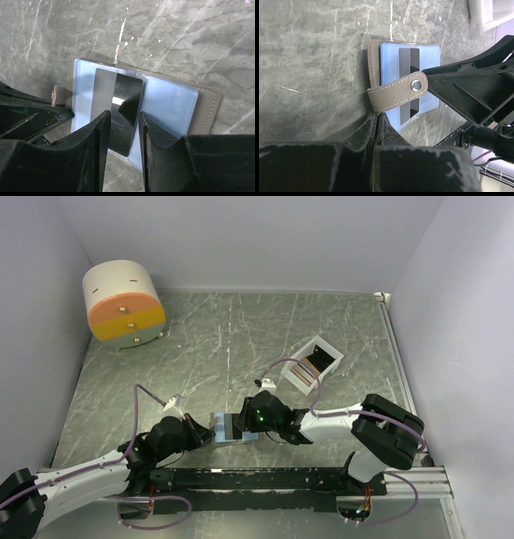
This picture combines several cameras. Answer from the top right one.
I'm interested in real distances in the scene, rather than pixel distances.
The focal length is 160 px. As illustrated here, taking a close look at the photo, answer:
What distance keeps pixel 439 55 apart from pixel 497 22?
0.654 ft

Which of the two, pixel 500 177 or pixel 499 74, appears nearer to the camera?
pixel 499 74

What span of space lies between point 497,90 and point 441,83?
0.058 metres

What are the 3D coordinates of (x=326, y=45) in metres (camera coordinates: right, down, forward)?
(-0.046, -0.040, 0.121)

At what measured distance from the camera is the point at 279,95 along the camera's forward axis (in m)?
0.102

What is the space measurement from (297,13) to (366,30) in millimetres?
60

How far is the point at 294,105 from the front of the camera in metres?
0.110

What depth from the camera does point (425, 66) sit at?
0.209m

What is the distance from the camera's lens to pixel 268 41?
0.310ft

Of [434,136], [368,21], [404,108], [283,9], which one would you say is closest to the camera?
[283,9]

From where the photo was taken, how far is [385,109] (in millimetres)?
146

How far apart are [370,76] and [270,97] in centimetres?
7.8

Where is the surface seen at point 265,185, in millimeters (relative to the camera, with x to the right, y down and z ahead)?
(-23, 17, 30)

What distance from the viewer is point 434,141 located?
0.295m

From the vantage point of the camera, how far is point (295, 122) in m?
0.112

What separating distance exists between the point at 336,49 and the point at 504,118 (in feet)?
0.605

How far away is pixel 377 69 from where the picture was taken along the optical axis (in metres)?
0.146

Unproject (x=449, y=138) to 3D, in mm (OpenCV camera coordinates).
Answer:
(142, 92, 350)

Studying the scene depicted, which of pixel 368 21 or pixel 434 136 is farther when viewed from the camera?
pixel 434 136

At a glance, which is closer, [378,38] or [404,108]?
[378,38]

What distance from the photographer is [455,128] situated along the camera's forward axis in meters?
0.378

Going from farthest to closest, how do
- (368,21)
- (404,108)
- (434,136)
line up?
(434,136) → (404,108) → (368,21)

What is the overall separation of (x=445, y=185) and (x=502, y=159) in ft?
1.562
